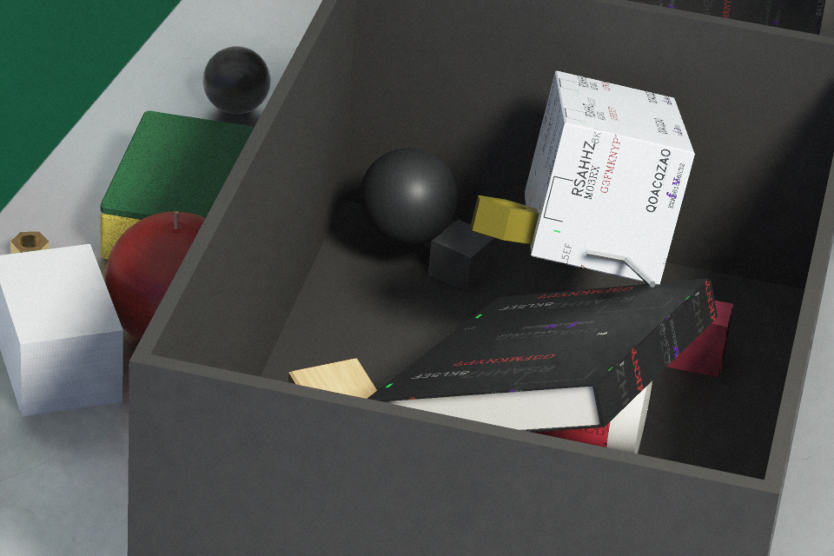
Who is nearer to the camera, the ball at 236,80 or the block at 59,331? Reply in plain English.
Pretty sure it's the block.
What's the depth of the book at 556,355 in this frame? Roughly is fine. Reply in plain English.
Close to 4 feet.
What's the z-distance of the surface at 609,113 from the camera? Roughly is fine. Reply in plain English.
Approximately 5 feet.
Tell me the distance from the viewpoint to the nut at 505,220. Roughly is fine. Reply in plain English.
Somewhere near 5 feet.
How far back from the lens is the surface at 327,361? Roughly is fine. Reply in plain English.
About 5 feet.
